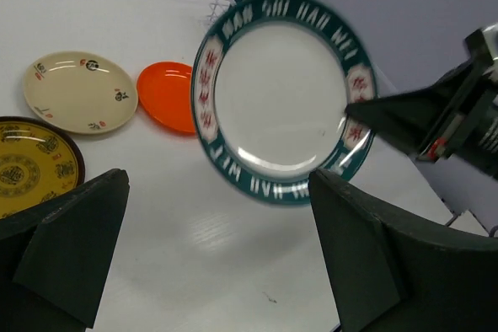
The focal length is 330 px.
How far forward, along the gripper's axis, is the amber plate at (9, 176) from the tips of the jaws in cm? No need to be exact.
11 cm

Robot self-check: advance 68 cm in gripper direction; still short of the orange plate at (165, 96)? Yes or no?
no

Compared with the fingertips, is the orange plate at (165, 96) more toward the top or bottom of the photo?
top

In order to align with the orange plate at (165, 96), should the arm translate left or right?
left

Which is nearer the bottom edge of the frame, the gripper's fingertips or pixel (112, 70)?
the gripper's fingertips

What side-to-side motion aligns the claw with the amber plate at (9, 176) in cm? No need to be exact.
left: 24 cm

